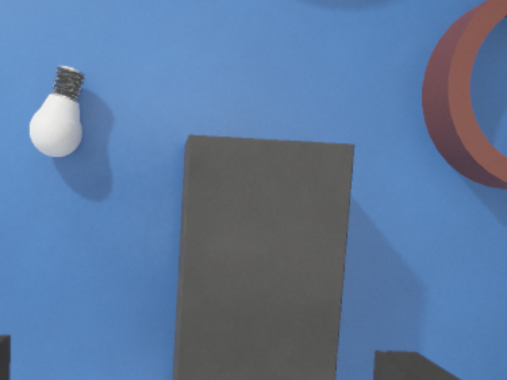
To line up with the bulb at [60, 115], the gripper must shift left.
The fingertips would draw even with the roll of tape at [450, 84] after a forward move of 10.9 cm.
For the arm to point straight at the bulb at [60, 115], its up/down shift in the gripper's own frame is 8.3 cm up.
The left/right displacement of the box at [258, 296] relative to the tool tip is 2.7 cm right.
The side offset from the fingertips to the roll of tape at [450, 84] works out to 11.7 cm right.
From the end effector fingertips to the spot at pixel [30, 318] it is 15.0 cm.
